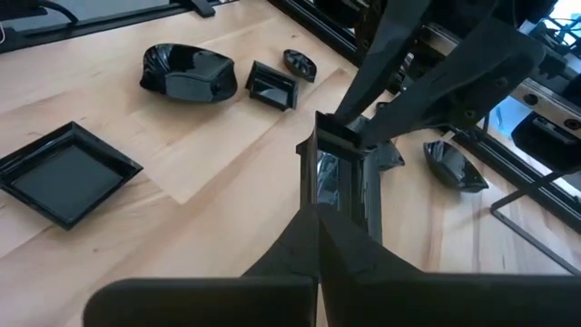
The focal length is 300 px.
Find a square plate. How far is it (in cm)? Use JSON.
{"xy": [67, 171], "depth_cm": 20.0}
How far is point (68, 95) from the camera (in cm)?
24.0
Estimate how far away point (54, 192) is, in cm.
18.8
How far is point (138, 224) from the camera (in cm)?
20.4
